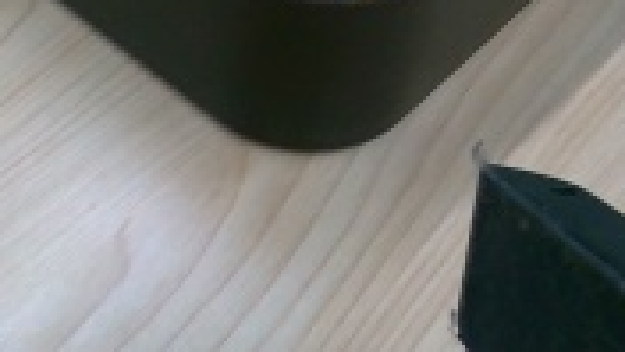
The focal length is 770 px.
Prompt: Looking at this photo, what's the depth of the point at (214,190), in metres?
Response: 0.24 metres.

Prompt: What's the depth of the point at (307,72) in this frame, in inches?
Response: 9 inches.

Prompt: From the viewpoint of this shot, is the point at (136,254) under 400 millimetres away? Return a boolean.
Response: True

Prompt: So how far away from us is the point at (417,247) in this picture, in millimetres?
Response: 233 millimetres.

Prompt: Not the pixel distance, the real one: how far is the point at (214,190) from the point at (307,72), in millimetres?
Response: 46 millimetres.

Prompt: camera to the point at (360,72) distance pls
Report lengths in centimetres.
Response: 22 centimetres.

